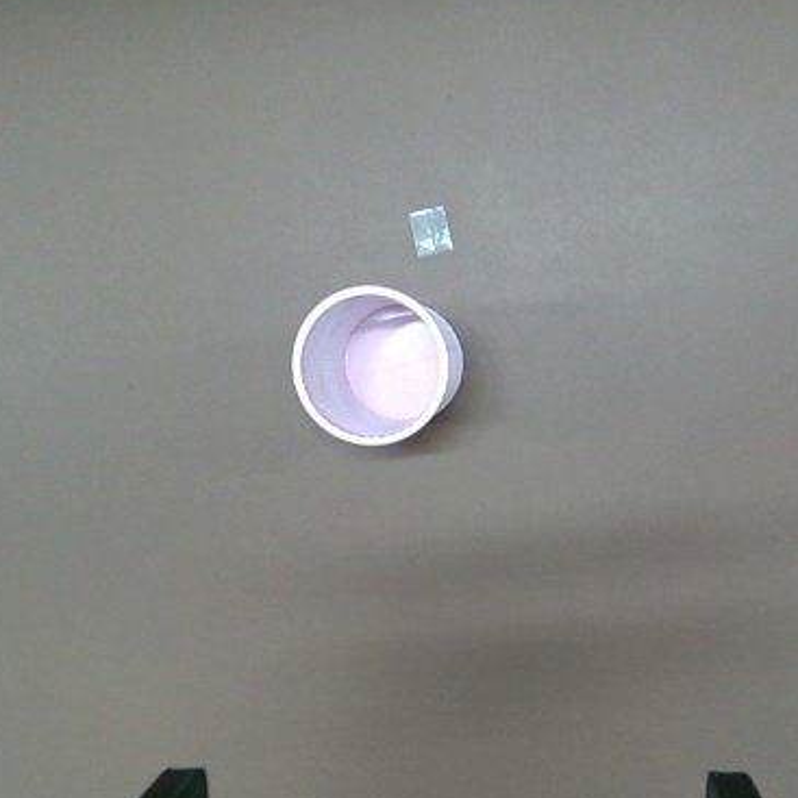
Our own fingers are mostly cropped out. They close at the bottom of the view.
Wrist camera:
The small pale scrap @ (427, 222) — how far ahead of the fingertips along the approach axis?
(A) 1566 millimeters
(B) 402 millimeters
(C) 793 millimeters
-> (B) 402 millimeters
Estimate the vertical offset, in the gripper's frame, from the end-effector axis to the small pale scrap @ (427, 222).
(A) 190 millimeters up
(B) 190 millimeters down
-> (A) 190 millimeters up
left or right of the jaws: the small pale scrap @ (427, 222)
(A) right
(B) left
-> (B) left
